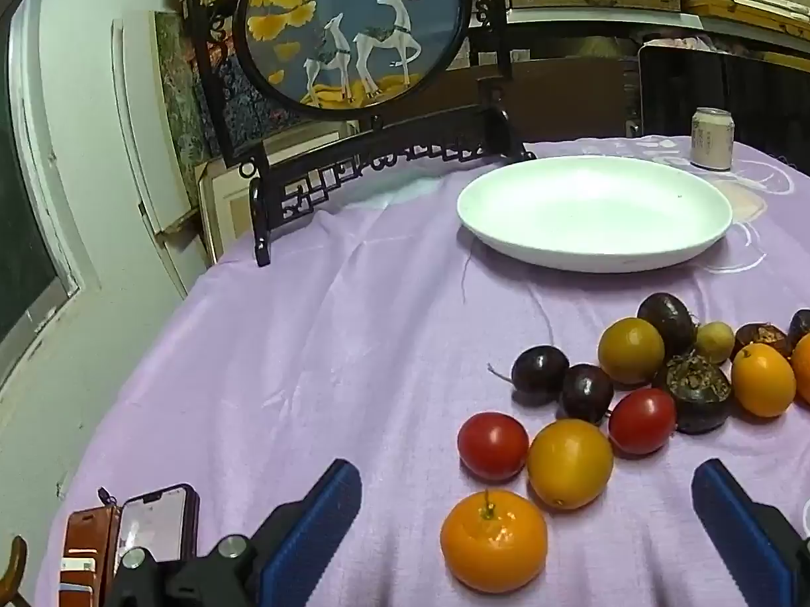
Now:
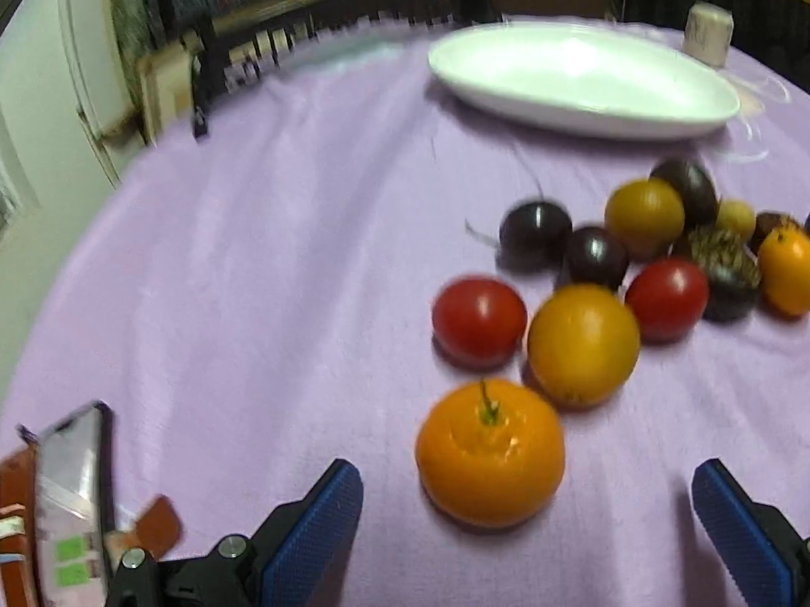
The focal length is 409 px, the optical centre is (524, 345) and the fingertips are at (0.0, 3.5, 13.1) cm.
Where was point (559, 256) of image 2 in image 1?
[558, 393]
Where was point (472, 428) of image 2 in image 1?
[475, 521]
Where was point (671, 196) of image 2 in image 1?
[651, 332]
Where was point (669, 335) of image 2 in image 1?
[645, 451]
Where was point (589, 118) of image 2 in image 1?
[591, 259]
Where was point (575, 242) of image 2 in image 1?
[568, 381]
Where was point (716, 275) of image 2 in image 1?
[686, 395]
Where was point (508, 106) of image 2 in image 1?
[523, 253]
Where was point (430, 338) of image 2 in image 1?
[458, 459]
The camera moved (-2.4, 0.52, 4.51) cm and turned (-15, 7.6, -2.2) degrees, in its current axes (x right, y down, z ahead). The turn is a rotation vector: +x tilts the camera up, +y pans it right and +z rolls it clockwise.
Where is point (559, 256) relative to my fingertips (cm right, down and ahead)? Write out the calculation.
Same point in image 1: (558, 393)
Lens distortion: small
With the camera's turn undone = (558, 393) rotated by (15, -7.6, 2.2) degrees = (504, 285)
Shift in x = 504 - 559 = -55 px
Pixels from centre = 504 - 524 = -20 px
Depth = (focal length * move right - pixels from centre * move ahead) / shift = (409 * (-2.4) - (-20) * 4.51) / (-55) = (-981.6 - (-90.2)) / (-55) = -891.4 / (-55) = 16.2 cm
Right of the camera = (x - centre x) * depth / focal length = (559 - 524) * 16.2 / 409 = 1.4 cm
Down from the camera = (y - centre y) * depth / focal length = (256 - 345) * 16.2 / 409 = -3.5 cm
From the fingertips = (right, down, depth) - fingertips = (1.4, -3.5, 16.2) - (0.0, 3.5, 13.1) = (1.4, -7.0, 3.1) cm
If I closed now, would that point be between the fingertips? no
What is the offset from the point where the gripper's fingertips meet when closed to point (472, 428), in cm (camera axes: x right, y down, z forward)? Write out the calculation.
Same point in image 1: (475, 521)
Lens distortion: too large to triangulate
Depth ~ 9.6 cm
Right of the camera = (x - centre x) * depth / focal length = (472 - 524) * 9.6 / 409 = -1.2 cm
Down from the camera = (y - centre y) * depth / focal length = (428 - 345) * 9.6 / 409 = 1.9 cm
From the fingertips = (right, down, depth) - fingertips = (-1.2, 1.9, 9.6) - (0.0, 3.5, 13.1) = (-1.2, -1.6, -3.5) cm
If I closed now, would that point be between the fingertips? no
